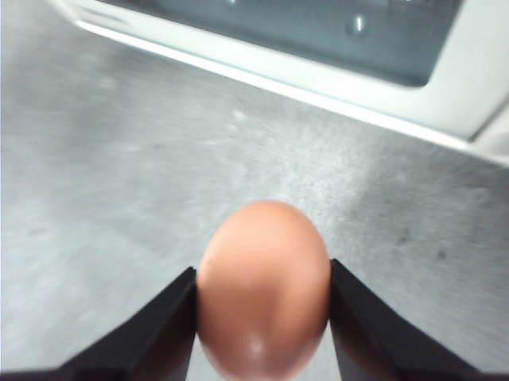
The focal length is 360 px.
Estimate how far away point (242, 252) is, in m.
0.099
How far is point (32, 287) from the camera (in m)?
0.281
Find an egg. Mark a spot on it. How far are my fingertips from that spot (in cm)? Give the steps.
Where the fingertips would meet: at (263, 275), depth ~ 12.3 cm
Egg: at (264, 277), depth ~ 9.5 cm
Ahead = object depth - fingertip depth = 9.5 - 12.3 = -2.8 cm
Right of the fingertips ~ 0.0 cm
Down from the fingertips ~ -0.6 cm
Distance = sqrt(ahead**2 + right**2 + down**2) = sqrt((-2.8)**2 + 0.0**2 + (-0.6)**2) = 2.9 cm
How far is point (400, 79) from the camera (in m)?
0.179
